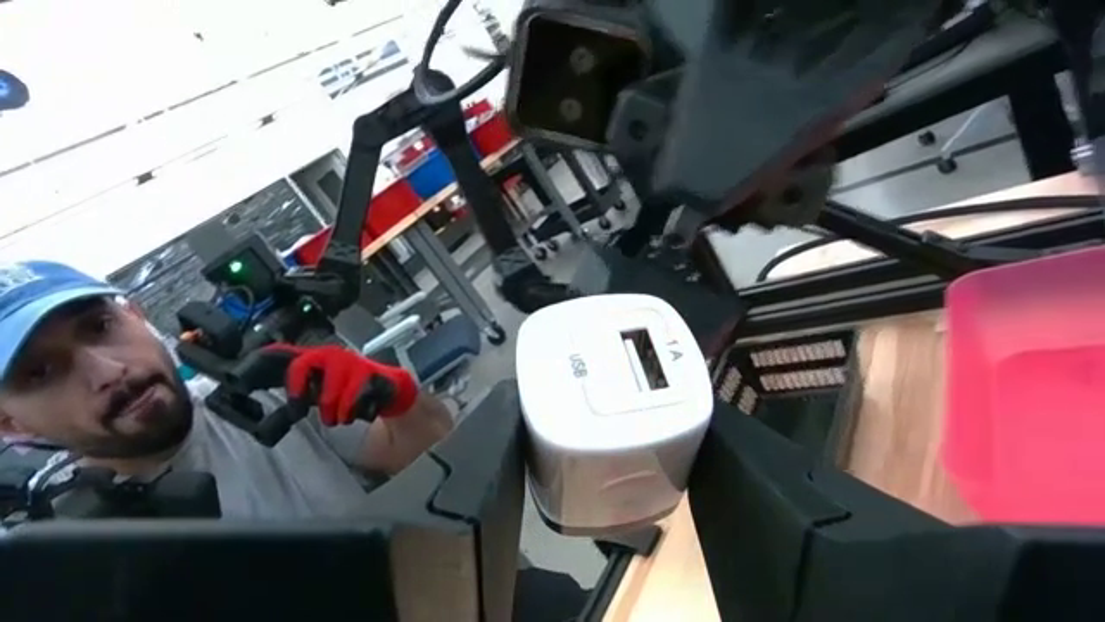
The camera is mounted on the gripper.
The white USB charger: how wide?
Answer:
2.8 cm
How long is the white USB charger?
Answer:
4.0 cm
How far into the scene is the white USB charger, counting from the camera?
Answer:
8.3 cm
